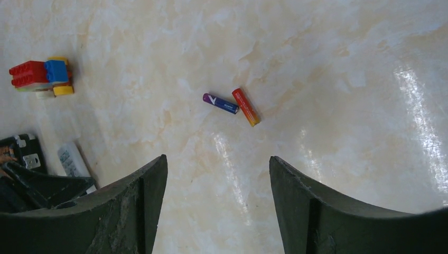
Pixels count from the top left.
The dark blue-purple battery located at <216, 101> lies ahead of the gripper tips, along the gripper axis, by 10.7 centimeters.
